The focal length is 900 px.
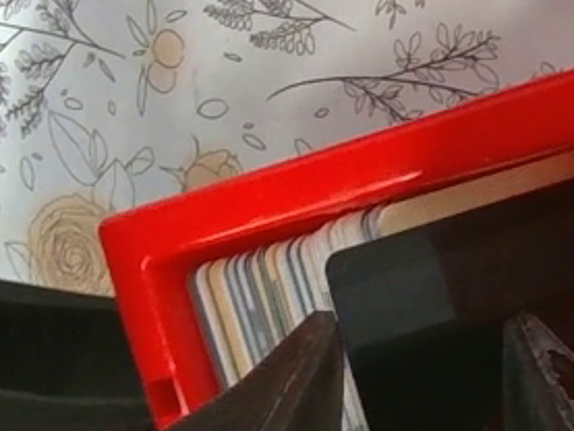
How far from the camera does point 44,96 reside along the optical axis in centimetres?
28.0

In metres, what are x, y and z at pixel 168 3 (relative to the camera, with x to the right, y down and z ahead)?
(-0.031, -0.058, 0.253)

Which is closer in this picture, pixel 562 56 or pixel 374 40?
pixel 562 56

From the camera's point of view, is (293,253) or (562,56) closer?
(293,253)

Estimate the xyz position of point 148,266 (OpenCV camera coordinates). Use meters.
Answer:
(-0.024, 0.009, 0.168)

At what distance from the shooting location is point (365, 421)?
0.147 metres

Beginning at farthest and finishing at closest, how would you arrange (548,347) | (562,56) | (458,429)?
(562,56) → (458,429) → (548,347)

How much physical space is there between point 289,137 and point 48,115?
0.082m

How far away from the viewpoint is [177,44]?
254mm

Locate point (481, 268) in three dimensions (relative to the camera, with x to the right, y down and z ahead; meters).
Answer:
(0.031, 0.008, 0.139)

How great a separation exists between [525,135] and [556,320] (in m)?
0.030

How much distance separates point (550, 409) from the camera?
9.6cm

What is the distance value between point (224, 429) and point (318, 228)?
2.64 inches

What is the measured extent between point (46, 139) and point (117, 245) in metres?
0.121

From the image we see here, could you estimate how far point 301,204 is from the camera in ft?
0.504

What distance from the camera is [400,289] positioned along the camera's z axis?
0.140 metres

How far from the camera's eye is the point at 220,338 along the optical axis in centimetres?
16.8

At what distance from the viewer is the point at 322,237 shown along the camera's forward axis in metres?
0.153

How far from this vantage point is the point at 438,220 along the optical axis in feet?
0.463

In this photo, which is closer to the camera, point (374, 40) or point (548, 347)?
point (548, 347)

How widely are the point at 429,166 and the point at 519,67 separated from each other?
0.076 m

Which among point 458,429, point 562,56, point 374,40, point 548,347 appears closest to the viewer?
point 548,347

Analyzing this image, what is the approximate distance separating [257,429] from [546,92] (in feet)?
0.229
